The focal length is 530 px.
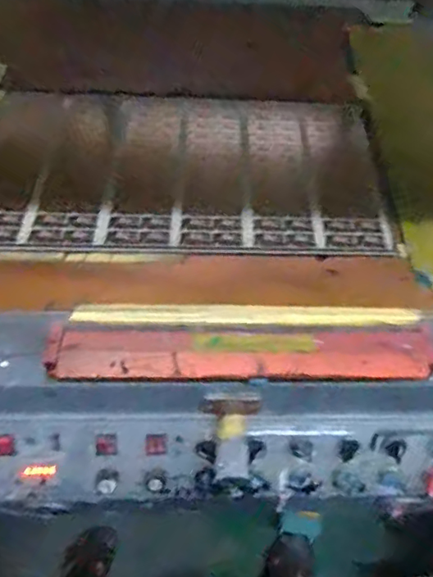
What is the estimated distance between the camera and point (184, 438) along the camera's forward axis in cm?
64.3

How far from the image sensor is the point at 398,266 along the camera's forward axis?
1.910 ft

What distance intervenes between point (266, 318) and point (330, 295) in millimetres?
91

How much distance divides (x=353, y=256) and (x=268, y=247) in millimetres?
98

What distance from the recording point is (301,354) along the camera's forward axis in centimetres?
53.3

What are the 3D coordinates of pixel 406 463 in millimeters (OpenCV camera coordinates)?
(234, 215, 637)

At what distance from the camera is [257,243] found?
1.983 ft

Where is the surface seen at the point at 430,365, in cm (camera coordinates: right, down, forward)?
(22.2, 7.9, 53.1)

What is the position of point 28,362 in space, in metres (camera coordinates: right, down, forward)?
(-0.207, 0.081, 0.600)

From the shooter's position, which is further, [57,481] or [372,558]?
[372,558]

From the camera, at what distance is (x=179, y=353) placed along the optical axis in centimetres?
53.6

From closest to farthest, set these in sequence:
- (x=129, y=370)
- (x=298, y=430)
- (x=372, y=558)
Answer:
(x=129, y=370) → (x=298, y=430) → (x=372, y=558)

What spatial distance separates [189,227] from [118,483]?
323 millimetres

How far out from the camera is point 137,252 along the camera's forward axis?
0.598 m

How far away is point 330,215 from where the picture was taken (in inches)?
25.00

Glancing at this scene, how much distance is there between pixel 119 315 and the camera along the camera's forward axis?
0.553m

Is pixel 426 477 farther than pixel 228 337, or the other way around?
pixel 426 477

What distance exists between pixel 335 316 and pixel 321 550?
930 millimetres

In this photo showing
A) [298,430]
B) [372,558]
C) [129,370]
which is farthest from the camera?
[372,558]

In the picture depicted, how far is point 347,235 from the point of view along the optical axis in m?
0.611

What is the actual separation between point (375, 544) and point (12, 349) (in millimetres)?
978

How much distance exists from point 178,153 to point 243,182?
100mm
